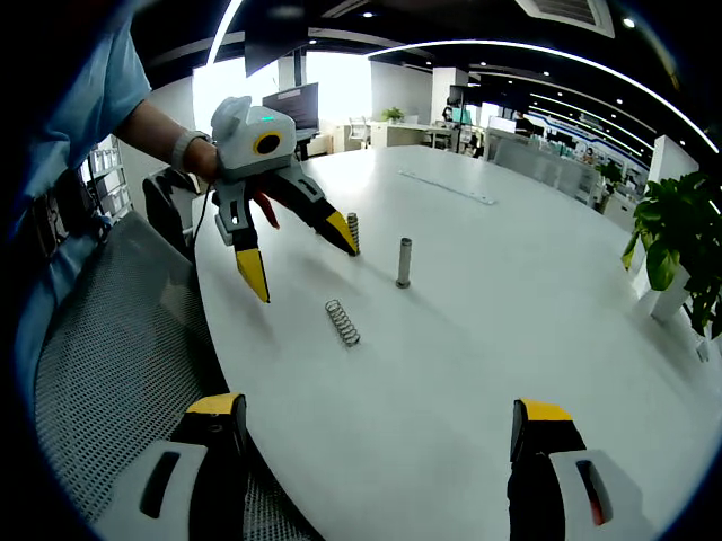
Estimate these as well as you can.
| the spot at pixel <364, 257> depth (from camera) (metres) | 0.313 |
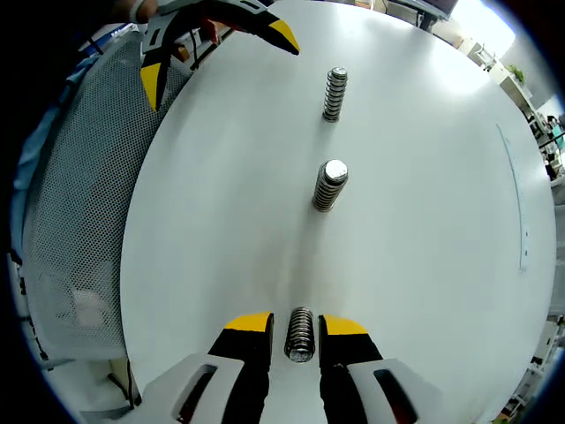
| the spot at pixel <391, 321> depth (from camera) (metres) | 0.129 |
